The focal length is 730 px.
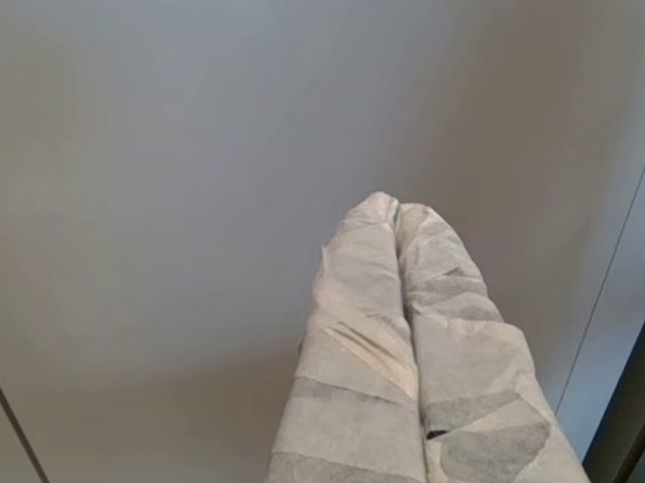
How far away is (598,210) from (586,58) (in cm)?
13.8

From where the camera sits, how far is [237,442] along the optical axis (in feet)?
1.897

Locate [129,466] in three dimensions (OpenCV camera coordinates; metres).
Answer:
(-0.148, 0.173, 0.554)

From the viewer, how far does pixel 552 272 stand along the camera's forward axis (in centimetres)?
56.6

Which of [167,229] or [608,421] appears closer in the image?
[167,229]

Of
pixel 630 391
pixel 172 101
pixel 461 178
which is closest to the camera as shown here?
pixel 172 101

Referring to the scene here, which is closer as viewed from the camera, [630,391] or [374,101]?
[374,101]

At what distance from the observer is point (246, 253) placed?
450 millimetres

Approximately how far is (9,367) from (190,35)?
0.793 ft

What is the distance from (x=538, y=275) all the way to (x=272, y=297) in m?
0.216

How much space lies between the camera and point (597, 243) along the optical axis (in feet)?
1.849

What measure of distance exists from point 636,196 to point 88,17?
1.331 feet

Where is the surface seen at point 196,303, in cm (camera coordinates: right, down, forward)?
(-8.0, 3.9, 46.5)

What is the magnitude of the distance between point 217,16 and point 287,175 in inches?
4.14

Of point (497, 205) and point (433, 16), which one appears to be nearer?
point (433, 16)

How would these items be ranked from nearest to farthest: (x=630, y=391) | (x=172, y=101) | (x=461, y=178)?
(x=172, y=101) < (x=461, y=178) < (x=630, y=391)

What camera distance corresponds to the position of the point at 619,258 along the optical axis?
1.932ft

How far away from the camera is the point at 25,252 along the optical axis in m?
0.400

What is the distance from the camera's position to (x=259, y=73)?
1.228ft

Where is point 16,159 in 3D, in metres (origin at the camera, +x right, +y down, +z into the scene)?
(-0.151, -0.040, 0.363)

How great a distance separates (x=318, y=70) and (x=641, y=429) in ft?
1.926

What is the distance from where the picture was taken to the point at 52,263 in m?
0.410

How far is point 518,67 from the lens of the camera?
0.424 metres
